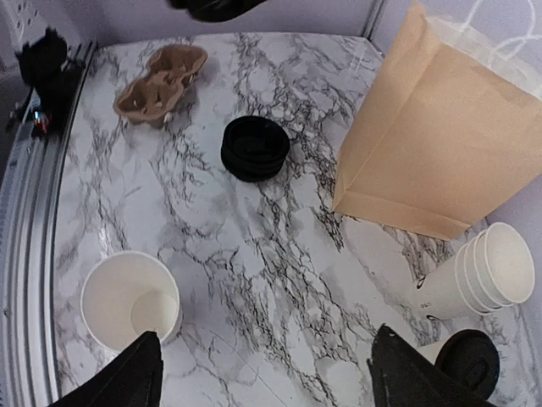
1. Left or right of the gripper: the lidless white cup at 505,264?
right
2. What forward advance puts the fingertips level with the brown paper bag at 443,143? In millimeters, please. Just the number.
188
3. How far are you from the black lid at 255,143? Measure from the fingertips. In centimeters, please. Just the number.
34
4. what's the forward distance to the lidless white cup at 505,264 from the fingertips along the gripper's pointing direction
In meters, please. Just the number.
0.11
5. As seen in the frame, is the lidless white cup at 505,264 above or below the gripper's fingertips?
above
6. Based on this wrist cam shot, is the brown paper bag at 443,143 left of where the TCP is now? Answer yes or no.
no
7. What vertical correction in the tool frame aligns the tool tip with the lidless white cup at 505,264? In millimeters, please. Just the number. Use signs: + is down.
73
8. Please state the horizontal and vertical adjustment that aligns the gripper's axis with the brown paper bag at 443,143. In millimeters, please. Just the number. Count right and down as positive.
179, -30
